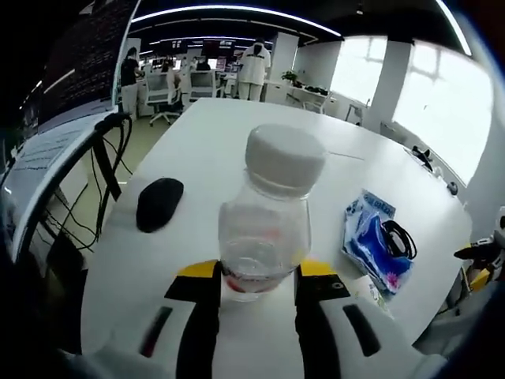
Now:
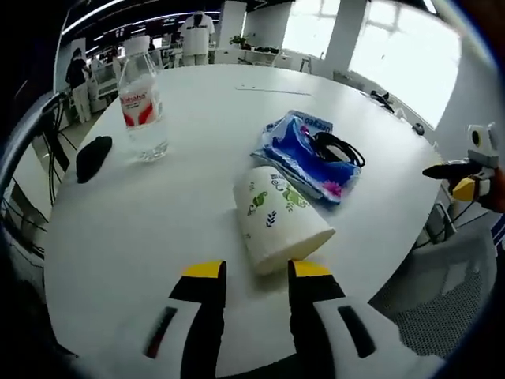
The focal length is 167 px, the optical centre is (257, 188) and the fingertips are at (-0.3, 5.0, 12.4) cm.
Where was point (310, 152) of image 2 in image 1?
[384, 248]
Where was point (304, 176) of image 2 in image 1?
[377, 271]
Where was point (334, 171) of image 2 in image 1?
[396, 265]
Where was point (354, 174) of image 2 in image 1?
[410, 268]
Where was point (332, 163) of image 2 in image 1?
[397, 259]
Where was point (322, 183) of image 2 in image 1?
[386, 275]
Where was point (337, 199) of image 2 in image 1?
[394, 290]
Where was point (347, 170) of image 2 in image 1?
[405, 265]
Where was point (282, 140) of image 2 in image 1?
[364, 235]
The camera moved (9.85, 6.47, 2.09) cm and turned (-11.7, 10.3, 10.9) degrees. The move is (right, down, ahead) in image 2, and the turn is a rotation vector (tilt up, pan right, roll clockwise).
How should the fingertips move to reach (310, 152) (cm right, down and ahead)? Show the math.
Match in image 1: (384, 248)
Lens distortion: too large to triangulate
Depth by eye: about 22.0 cm
Right of the camera: about 7.3 cm
Down from the camera: about -4.9 cm
Offset = (right, down, depth) - fingertips = (7.3, -4.9, 22.0) - (-0.3, 5.0, 12.4) = (7.6, -9.9, 9.6) cm
Would closing now pinch that exact spot? no
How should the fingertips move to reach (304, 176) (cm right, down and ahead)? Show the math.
Match in image 1: (377, 271)
Lens distortion: too large to triangulate
Depth by eye: about 20.4 cm
Right of the camera: about 5.9 cm
Down from the camera: about -1.5 cm
Offset = (right, down, depth) - fingertips = (5.9, -1.5, 20.4) - (-0.3, 5.0, 12.4) = (6.2, -6.5, 8.0) cm
Would closing now pinch that exact spot? no
